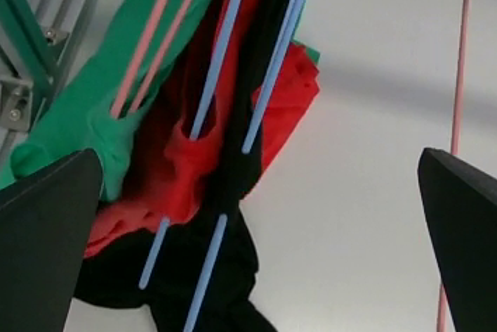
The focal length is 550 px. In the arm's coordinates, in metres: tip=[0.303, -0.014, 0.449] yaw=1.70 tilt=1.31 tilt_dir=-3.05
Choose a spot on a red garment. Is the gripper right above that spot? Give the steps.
Red garment: at (166, 196)
Going straight down, the gripper lands at: (214, 290)
Error right in the image ≈ -0.032 m
Error up in the image ≈ 0.018 m
Image right, in the arm's axes = (cos(yaw), sin(yaw)) = (cos(1.70), sin(1.70)) = (-0.129, 0.992)
Image up, in the arm's axes = (-sin(yaw), cos(yaw)) = (-0.992, -0.129)
Move = error right × image right + error up × image up = -0.032 × (-0.129, 0.992) + 0.018 × (-0.992, -0.129) = (-0.014, -0.034) m
Goal = tip + move = (0.303, -0.014) + (-0.014, -0.034) = (0.289, -0.048) m
Distance to move = √((-0.014)² + (-0.034)²) = 0.037 m
Lined up (within 0.02 m)? 0.037 ≥ 0.02, so no
